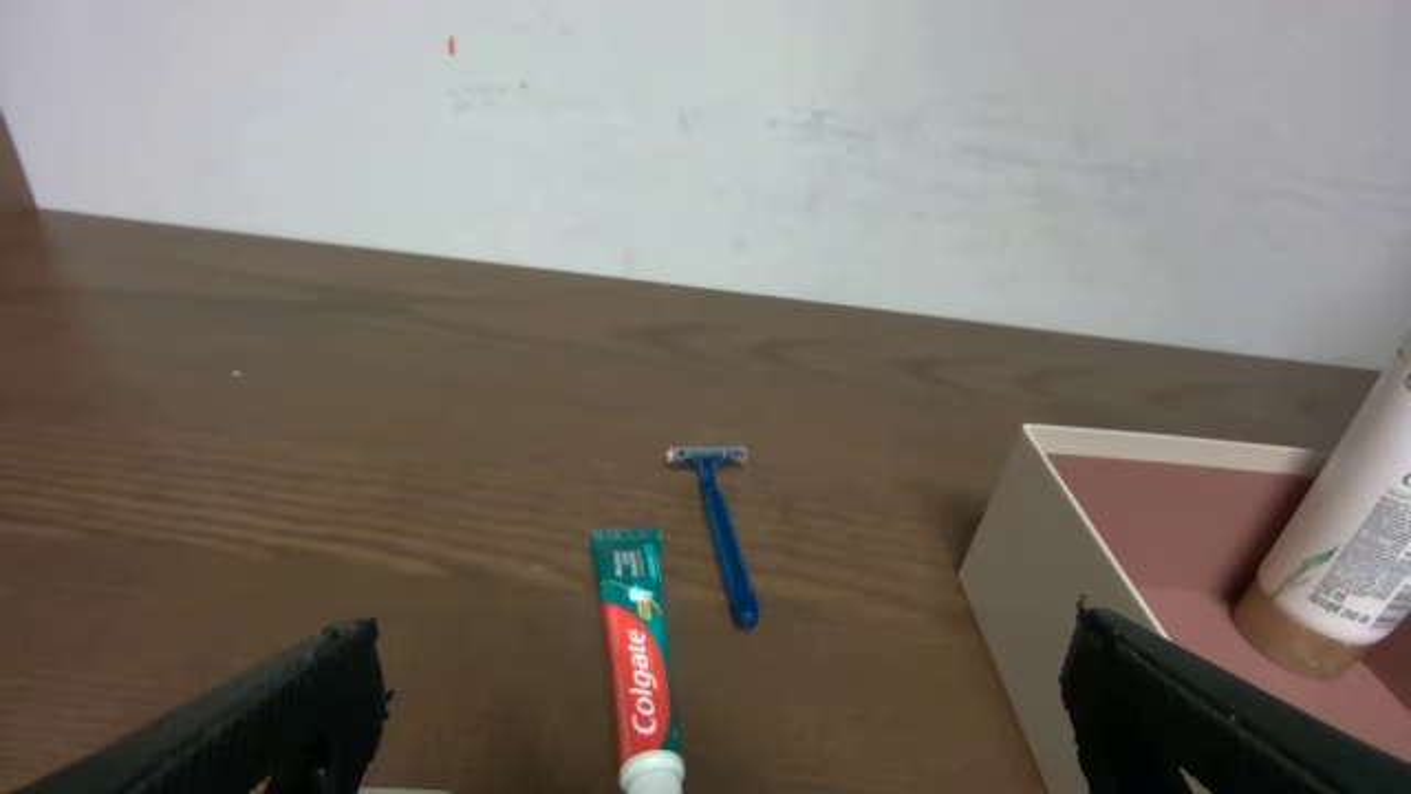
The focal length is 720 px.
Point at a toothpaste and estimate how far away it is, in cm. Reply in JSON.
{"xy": [625, 550], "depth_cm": 32.5}
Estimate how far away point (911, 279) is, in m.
0.614
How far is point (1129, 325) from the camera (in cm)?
63.2
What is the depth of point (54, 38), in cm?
52.5
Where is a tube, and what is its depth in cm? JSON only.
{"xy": [1326, 603], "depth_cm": 30.3}
